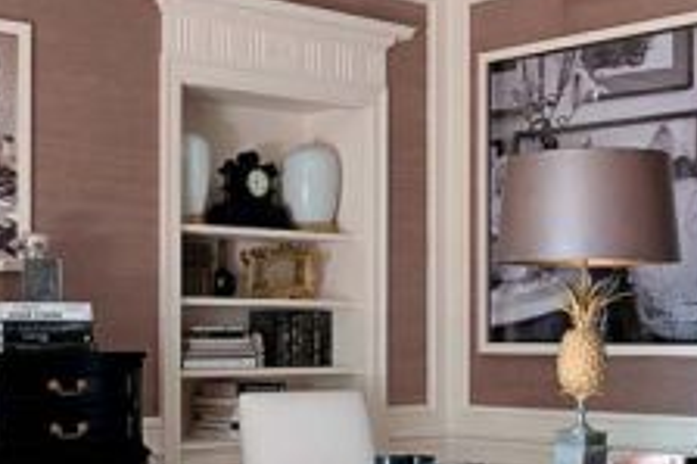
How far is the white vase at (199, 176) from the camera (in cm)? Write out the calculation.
Edges: (195, 133), (195, 221)
Real size: about 34.5 cm
Size in the image = 221 - 133 = 88 px
Focal length: about 1420 px
Distance from the camera = focal length * real size / size in the image = 1420 * 34.5 / 88 = 556.7 cm
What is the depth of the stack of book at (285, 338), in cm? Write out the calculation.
Edges: (248, 331), (333, 331)
Real size: about 35.4 cm
Size in the image = 333 - 248 = 85 px
Distance from the camera = focal length * real size / size in the image = 1420 * 35.4 / 85 = 591.4 cm
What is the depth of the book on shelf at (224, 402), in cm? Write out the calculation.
Edges: (191, 390), (285, 388)
Real size: about 37.2 cm
Size in the image = sqrt((285 - 191)^2 + (390 - 388)^2) = 94 px
Distance from the camera = focal length * real size / size in the image = 1420 * 37.2 / 94 = 562.0 cm
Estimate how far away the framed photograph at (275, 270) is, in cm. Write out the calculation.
Edges: (238, 270), (322, 270)
Real size: about 35.6 cm
Size in the image = 322 - 238 = 84 px
Distance from the camera = focal length * real size / size in the image = 1420 * 35.6 / 84 = 601.8 cm
